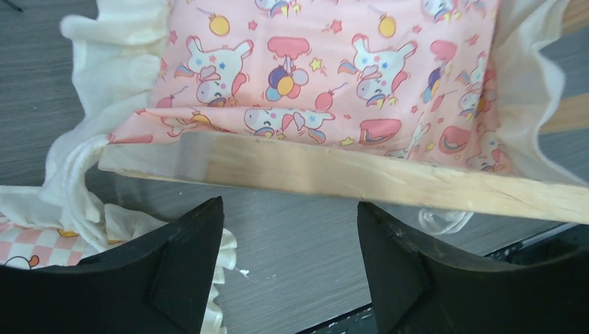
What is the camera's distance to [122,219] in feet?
1.030

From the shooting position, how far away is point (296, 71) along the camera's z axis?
0.226 m

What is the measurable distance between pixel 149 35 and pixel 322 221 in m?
0.295

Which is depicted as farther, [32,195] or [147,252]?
[32,195]

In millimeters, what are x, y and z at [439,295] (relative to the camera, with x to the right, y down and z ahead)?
(31, 27, 64)

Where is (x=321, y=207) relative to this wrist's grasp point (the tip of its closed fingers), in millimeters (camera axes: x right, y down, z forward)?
(41, 34, 265)

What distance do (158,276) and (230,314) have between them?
0.341m

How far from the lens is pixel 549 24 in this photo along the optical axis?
0.838 ft

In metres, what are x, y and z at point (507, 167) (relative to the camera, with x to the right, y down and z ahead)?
(0.189, -0.002, 0.264)

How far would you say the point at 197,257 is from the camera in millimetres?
107

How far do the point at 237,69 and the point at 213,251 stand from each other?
0.457 ft

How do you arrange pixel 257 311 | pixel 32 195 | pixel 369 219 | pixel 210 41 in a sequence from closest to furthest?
pixel 369 219 < pixel 210 41 < pixel 32 195 < pixel 257 311

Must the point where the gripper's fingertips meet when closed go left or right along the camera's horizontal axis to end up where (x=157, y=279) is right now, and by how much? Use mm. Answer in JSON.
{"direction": "left", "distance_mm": 33}

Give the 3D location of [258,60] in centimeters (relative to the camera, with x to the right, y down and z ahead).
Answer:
(-2.7, -7.9, 21.9)

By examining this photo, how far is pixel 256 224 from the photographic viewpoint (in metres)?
0.390

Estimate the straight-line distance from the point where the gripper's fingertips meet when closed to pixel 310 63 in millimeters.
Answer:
127

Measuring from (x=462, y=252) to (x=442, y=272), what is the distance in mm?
24

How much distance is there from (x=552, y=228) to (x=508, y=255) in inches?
4.28

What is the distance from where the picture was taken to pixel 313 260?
1.340 feet

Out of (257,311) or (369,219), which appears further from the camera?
(257,311)

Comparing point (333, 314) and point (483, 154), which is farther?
point (333, 314)

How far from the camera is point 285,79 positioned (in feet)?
0.735

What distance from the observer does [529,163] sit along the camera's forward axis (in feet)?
0.822

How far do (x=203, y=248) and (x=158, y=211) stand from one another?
0.908 feet

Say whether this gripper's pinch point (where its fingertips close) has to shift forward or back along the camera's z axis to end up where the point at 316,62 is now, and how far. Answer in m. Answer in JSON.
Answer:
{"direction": "forward", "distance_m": 0.080}

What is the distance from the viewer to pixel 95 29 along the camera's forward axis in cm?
21.9

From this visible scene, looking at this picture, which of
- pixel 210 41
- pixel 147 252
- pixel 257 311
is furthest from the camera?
pixel 257 311
